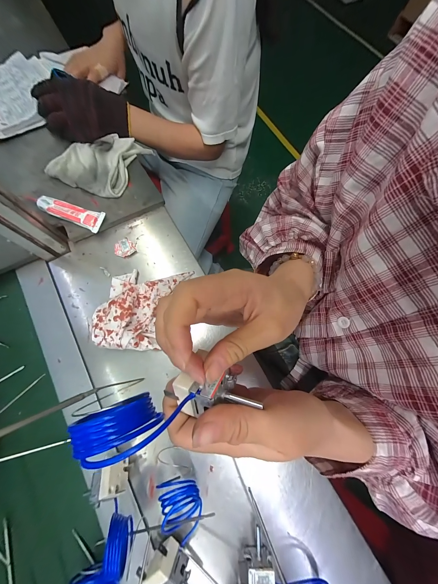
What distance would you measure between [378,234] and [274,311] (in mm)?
119

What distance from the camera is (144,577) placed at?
217 mm

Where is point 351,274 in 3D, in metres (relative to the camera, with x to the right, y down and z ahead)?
(0.130, -0.017, 0.201)

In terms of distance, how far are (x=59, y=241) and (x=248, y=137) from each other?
0.552 m

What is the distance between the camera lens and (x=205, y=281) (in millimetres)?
122

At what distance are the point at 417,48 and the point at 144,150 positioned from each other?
1.371 feet

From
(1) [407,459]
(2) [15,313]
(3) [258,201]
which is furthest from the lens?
(3) [258,201]

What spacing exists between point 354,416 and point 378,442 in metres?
0.021

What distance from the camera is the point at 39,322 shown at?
32.0 centimetres

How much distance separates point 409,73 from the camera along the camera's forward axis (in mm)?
143

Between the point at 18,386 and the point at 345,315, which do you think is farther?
the point at 18,386

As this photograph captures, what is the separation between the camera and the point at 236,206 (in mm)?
1227

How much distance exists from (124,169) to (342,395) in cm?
47.8

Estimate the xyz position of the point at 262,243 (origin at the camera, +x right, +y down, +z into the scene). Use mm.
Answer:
(61, -69, 290)

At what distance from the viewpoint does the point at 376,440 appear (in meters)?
0.157

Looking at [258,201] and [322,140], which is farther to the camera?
[258,201]

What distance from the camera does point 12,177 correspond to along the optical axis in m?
0.388

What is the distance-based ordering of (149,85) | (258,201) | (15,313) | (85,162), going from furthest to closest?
(258,201)
(149,85)
(85,162)
(15,313)

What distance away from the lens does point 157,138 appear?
42.8 centimetres

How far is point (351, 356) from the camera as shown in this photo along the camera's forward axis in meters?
0.224

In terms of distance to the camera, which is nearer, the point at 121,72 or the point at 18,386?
the point at 18,386

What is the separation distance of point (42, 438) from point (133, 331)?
0.205 meters

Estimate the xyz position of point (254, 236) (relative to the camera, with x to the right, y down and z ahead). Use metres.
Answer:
(0.051, -0.081, 0.296)
